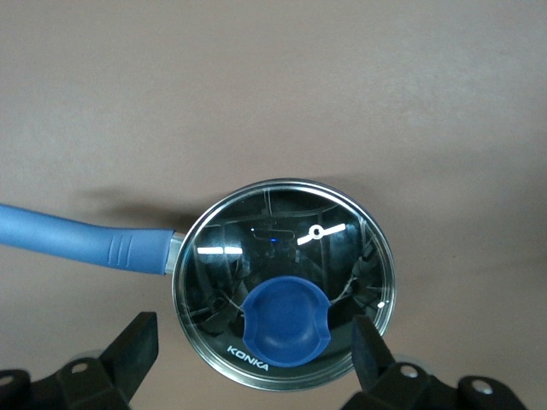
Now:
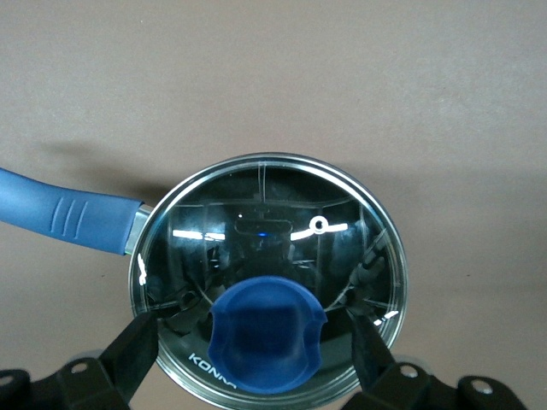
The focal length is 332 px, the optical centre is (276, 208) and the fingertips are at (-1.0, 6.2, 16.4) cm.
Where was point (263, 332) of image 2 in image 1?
[283, 319]
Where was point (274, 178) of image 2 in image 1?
[277, 195]
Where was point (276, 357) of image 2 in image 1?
[295, 339]
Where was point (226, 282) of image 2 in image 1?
[249, 285]
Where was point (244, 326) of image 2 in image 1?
[267, 317]
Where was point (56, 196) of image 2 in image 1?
[109, 235]
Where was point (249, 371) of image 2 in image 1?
[276, 351]
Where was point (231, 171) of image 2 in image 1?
[242, 198]
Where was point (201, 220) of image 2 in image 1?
[220, 237]
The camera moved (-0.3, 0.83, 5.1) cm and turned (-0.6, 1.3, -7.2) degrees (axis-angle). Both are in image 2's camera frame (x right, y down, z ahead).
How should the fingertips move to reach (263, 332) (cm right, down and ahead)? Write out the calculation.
Same point in image 1: (283, 319)
Lens distortion: small
Corrected for the turn = (283, 319) rotated by (0.6, -1.3, 7.2) degrees = (262, 315)
Disparity in y = 315 - 332 = -17 px
Pixels from centre = 315 - 208 = 107 px
Depth = (focal length × move down - pixels from centre × move ahead) / disparity = (332 × 0.83 - 107 × 5.1) / (-17) = (275.56 - 545.7) / (-17) = -270.14 / (-17) = 15.9 cm
Right of the camera = (x - centre x) × depth / focal length = (263 - 276) × 15.9 / 332 = -0.6 cm
Down from the camera = (y - centre y) × depth / focal length = (332 - 208) × 15.9 / 332 = 5.9 cm
Offset = (right, down, depth) - fingertips = (-0.6, 5.9, 15.9) - (-1.0, 6.2, 16.4) = (0.4, -0.3, -0.5) cm
Between the fingers? yes
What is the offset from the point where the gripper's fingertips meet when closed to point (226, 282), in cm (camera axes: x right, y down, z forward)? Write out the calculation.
Same point in image 1: (249, 285)
Lens distortion: small
Corrected for the turn = (249, 285) rotated by (0.6, -1.3, 7.2) degrees = (232, 277)
Disparity in x = 232 - 226 = 6 px, too small to triangulate
Depth by eye ≈ 20.6 cm
Right of the camera = (x - centre x) × depth / focal length = (226 - 276) × 20.6 / 332 = -3.1 cm
Down from the camera = (y - centre y) × depth / focal length = (282 - 208) × 20.6 / 332 = 4.6 cm
Offset = (right, down, depth) - fingertips = (-3.1, 4.6, 20.6) - (-1.0, 6.2, 16.4) = (-2.1, -1.6, 4.2) cm
Between the fingers? no
